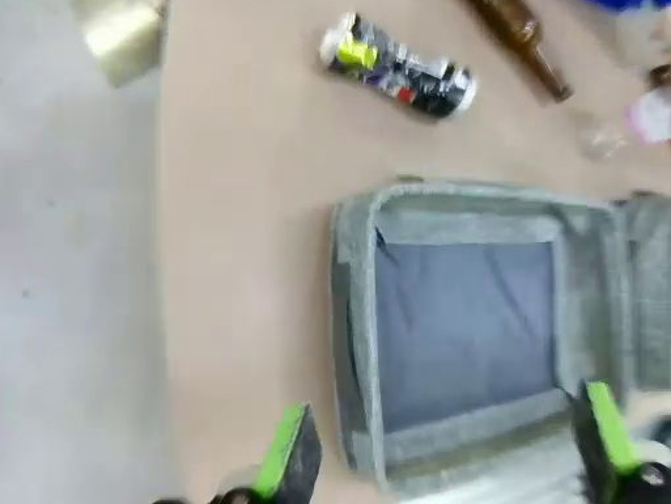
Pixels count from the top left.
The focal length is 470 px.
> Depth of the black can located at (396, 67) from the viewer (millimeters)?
371 mm
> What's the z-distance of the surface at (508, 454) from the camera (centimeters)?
38.3 cm
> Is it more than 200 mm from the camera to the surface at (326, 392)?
yes
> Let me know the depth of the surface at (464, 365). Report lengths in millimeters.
416 mm
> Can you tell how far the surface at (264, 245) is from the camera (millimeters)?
359 mm
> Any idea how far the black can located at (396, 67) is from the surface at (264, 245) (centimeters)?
18.1 cm
